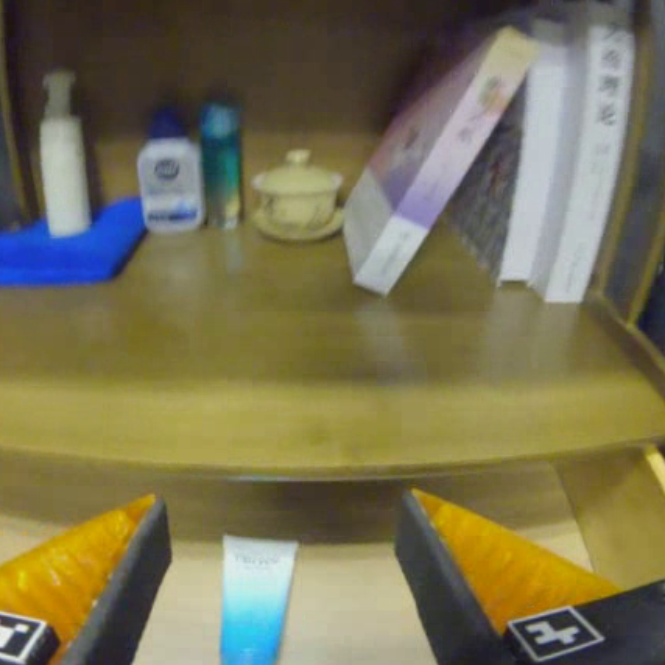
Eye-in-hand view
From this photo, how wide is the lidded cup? ~3.1 inches
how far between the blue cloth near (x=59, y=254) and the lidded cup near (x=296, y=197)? ~8.5 inches
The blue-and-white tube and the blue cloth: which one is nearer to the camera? the blue-and-white tube
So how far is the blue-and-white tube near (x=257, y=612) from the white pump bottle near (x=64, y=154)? ~18.8 inches
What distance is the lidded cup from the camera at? ~17.1 inches
